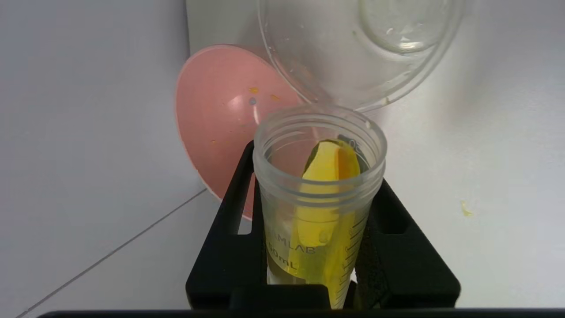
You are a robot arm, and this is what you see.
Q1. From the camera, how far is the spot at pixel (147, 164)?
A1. approx. 13.0 inches

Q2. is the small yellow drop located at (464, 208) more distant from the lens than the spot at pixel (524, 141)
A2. yes

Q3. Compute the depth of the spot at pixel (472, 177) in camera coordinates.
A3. approx. 8.3 inches

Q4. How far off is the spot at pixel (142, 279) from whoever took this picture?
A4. approx. 15.8 inches

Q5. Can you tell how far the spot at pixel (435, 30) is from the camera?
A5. approx. 7.2 inches

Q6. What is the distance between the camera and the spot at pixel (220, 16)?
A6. approx. 10.7 inches

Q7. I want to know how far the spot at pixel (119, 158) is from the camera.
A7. approx. 11.7 inches

